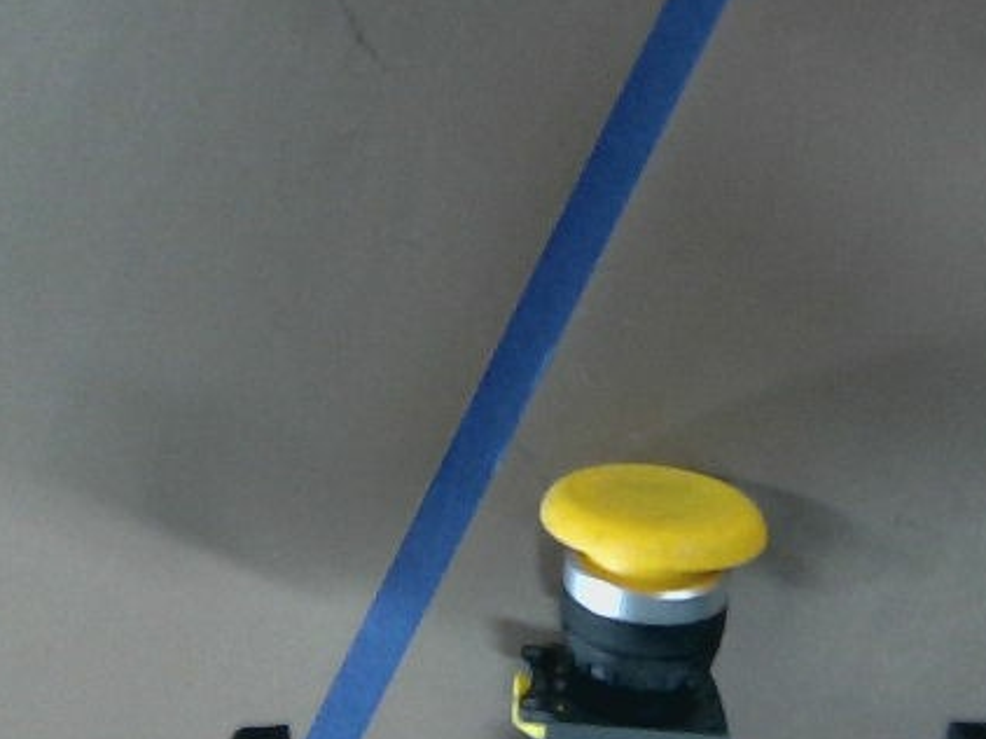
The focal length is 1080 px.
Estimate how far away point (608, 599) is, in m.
0.17
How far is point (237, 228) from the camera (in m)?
0.19
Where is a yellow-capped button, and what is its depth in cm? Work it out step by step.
Location: (657, 525)
Edges: (545, 526), (765, 526)
Size in the image = 765 - 545 = 220 px
Actual size ≈ 3.6 cm
Depth = focal length · actual size / size in the image = 1080 · 3.6 / 220 = 17.7 cm
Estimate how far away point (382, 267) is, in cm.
19.6
